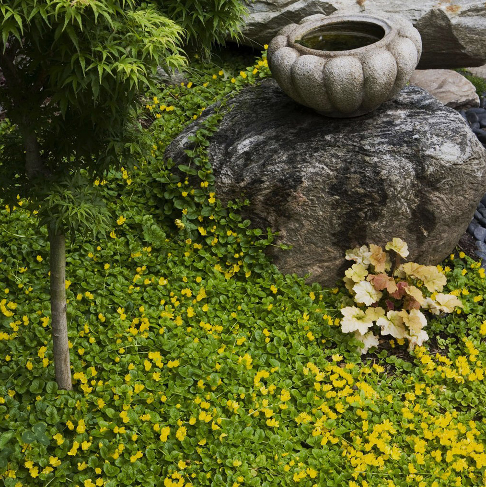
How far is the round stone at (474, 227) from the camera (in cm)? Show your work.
Edges: (477, 221), (469, 232)
Real size ≈ 11.9 cm
Size in pixels = √((477 - 469)² + (232 - 221)²) = 14 px
Focal length ≈ 540 px
Depth = focal length × real size / size in pixels = 540 × 11.9 / 14 = 459.0 cm
